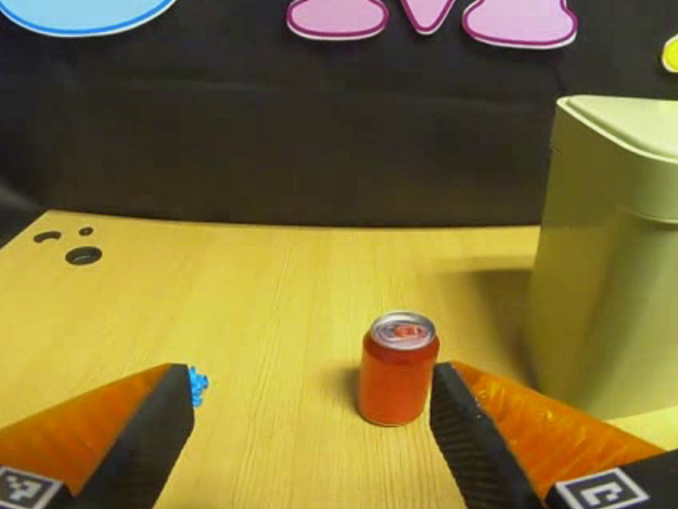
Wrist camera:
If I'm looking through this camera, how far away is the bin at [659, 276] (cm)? approximately 30.9 centimeters
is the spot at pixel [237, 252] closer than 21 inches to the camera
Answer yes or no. no
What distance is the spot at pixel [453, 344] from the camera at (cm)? approximately 55.2 centimeters
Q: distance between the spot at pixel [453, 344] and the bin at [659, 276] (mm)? approximately 276 millimeters
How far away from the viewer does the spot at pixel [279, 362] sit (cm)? approximately 52.1 centimeters
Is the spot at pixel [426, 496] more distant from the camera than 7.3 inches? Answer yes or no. yes
